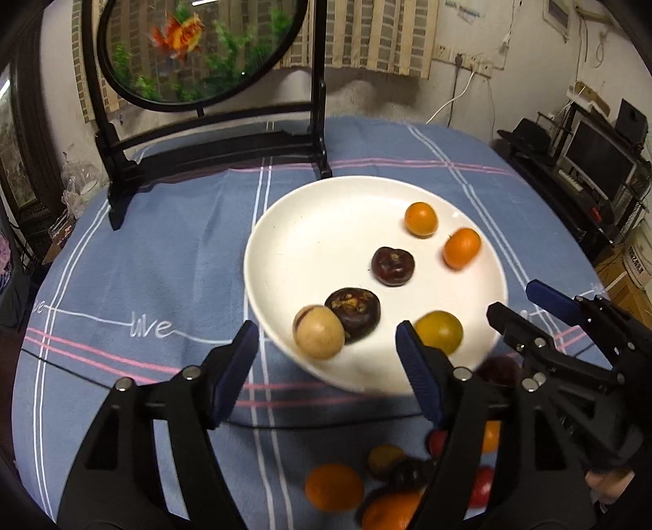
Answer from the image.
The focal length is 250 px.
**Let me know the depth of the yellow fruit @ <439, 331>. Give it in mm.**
166 millimetres

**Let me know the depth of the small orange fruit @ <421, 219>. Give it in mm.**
255 millimetres

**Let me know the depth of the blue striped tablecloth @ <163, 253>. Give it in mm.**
250 millimetres

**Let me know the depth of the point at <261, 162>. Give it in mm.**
384 millimetres

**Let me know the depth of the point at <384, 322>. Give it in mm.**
207 millimetres

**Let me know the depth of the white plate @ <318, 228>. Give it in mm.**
273 millimetres

